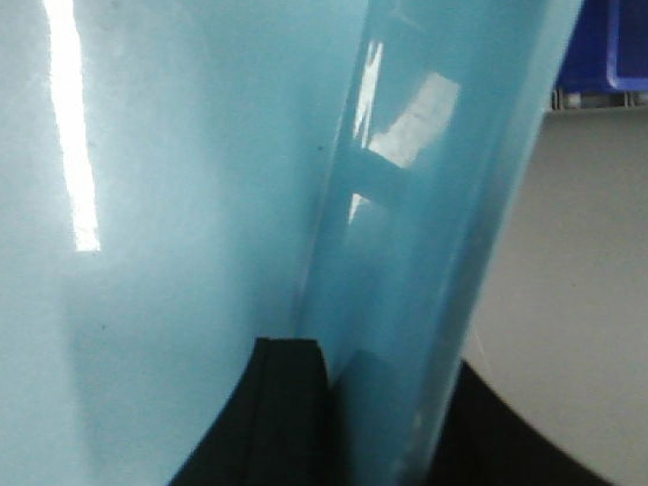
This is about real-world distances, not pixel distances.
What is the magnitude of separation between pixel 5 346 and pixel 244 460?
11.8 cm

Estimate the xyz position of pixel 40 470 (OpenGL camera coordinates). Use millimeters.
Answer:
(-82, -66, -175)

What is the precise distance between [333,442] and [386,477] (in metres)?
0.022

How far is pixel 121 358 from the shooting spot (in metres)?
0.165

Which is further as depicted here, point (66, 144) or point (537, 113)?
point (66, 144)

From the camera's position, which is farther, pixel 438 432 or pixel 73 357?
pixel 73 357

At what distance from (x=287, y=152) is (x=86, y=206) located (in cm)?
5.4

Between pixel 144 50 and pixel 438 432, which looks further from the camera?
pixel 144 50

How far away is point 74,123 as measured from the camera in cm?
14.9

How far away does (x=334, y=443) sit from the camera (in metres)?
0.096

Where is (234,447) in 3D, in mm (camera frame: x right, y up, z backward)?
(-11, -26, -76)

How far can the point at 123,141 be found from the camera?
0.150m

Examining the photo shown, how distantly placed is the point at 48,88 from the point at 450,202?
0.115m

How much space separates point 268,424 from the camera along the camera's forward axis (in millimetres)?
82

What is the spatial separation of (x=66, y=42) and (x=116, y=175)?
0.112 feet

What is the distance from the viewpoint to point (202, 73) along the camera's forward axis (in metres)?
0.149

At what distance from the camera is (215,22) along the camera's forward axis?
0.146 m

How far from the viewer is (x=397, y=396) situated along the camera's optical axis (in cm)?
7.8

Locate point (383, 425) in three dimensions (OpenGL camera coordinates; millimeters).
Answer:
(8, -25, -80)

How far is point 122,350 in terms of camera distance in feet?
0.538

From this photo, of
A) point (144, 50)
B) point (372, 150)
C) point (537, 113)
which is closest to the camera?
point (537, 113)

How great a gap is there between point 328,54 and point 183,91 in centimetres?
3.9

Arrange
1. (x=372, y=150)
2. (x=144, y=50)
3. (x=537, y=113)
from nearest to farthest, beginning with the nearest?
(x=537, y=113)
(x=372, y=150)
(x=144, y=50)
